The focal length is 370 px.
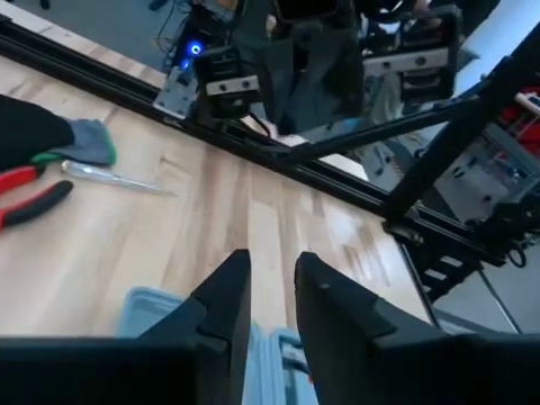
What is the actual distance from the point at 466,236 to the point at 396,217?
0.183 m

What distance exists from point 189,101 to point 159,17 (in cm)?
384.8

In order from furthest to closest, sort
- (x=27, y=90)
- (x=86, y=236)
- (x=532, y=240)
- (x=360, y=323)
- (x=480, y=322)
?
(x=480, y=322), (x=532, y=240), (x=27, y=90), (x=86, y=236), (x=360, y=323)

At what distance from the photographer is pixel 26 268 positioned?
0.918 feet

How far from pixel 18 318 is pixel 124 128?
1.015ft

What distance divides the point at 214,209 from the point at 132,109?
8.63 inches

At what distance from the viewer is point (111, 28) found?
3.037 metres

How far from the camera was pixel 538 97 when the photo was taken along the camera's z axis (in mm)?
4034

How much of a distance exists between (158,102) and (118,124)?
79mm

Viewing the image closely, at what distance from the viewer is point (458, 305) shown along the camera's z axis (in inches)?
94.39

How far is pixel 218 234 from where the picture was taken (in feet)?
1.407

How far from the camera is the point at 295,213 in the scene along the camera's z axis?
54.7cm

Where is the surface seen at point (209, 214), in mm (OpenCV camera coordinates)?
(-75, 15, 448)

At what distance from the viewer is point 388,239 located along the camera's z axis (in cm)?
63.0

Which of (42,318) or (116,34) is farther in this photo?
(116,34)

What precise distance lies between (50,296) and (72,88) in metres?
0.352

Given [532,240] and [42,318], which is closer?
[42,318]

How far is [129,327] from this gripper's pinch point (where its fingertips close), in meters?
0.214

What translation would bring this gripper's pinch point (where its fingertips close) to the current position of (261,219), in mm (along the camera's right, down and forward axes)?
(-14, 3, 383)

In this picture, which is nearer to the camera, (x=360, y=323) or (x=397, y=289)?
(x=360, y=323)

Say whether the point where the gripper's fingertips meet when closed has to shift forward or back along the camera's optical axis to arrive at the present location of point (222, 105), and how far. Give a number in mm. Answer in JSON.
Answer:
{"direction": "forward", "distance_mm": 196}

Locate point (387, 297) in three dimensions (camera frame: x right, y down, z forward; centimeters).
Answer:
(15.7, 12.8, 50.0)

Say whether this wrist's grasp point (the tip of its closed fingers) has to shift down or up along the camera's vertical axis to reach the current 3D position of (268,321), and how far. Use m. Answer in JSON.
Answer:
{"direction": "down", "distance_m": 0.100}

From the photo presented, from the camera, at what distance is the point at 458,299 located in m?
2.447

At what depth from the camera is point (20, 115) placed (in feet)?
1.214

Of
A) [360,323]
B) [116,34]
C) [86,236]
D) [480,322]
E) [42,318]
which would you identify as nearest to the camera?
[360,323]

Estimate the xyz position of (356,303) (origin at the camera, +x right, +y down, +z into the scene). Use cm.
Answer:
(1.7, 2.0, 7.2)
